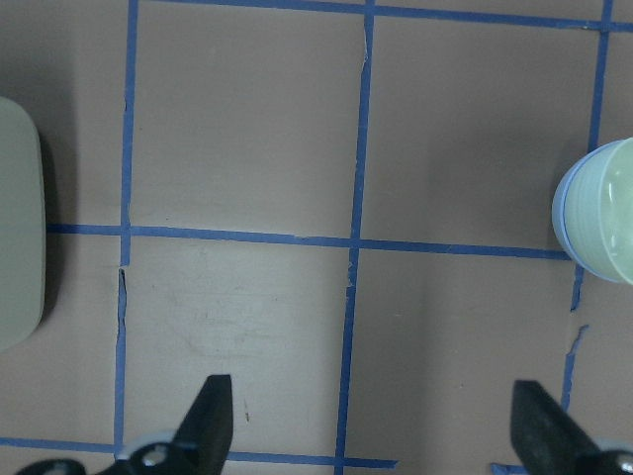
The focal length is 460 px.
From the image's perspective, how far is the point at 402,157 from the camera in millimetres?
477

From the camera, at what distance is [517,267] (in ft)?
1.595

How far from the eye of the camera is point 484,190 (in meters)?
0.480

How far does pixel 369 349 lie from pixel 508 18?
14.63 inches

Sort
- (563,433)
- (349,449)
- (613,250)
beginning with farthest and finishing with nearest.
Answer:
(349,449) > (613,250) > (563,433)

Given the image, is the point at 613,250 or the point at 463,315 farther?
the point at 463,315

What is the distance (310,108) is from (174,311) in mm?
257

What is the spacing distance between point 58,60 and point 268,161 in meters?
0.238

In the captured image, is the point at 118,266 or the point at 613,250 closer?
the point at 613,250

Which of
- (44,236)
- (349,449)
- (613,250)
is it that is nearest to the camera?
(613,250)

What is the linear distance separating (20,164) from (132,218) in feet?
0.362

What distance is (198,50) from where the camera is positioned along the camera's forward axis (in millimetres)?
469

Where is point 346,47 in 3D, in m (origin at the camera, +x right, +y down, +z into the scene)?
(0.028, -0.196, 0.468)

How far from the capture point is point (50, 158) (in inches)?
18.81

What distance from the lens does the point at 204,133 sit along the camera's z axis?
47.5cm

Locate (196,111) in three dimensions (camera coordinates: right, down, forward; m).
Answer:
(-0.127, -0.132, 0.474)

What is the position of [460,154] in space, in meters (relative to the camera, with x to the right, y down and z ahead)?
(0.147, -0.088, 0.477)

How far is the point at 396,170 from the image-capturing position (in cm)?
47.8

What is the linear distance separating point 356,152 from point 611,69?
0.275 metres

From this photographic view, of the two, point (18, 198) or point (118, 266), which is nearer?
point (18, 198)

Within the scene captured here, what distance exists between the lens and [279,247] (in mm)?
484

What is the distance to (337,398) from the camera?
0.498 m

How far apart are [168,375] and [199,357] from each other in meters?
0.039
